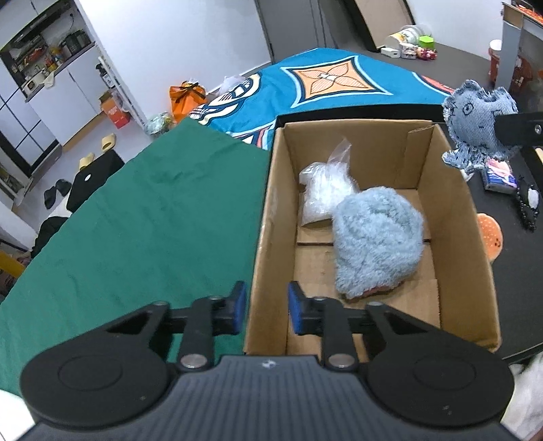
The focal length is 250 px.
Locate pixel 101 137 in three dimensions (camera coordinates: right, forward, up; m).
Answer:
(-1.387, 1.670, 0.737)

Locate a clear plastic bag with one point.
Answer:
(324, 193)

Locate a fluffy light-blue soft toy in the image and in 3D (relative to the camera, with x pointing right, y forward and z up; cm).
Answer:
[377, 241], at (7.8, 16.8, -1.1)

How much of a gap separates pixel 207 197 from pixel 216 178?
3.5cm

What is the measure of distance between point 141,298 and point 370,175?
0.310 meters

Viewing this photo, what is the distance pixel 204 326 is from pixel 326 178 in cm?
18.3

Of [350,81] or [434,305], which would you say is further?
[350,81]

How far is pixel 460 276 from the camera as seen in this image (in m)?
0.148

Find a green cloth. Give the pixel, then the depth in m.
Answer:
(136,221), 0.360 m

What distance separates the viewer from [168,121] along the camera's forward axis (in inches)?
46.41

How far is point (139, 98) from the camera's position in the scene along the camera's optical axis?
3.686 feet

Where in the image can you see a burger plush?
(490, 236)

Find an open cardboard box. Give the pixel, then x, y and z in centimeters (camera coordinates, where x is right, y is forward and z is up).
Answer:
(479, 271), at (14.0, 12.1, -3.0)

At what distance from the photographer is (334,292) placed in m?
0.217

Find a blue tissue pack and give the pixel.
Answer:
[499, 176]

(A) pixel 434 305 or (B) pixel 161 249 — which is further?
(B) pixel 161 249

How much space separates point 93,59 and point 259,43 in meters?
1.561

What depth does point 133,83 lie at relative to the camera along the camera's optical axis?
3.439ft

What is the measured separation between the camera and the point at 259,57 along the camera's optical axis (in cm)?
139.5

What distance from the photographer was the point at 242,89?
49.2 cm

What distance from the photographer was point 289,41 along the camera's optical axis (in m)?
1.216

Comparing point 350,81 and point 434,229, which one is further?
point 350,81

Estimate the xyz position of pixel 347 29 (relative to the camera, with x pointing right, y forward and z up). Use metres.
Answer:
(0.233, 0.544, 0.576)
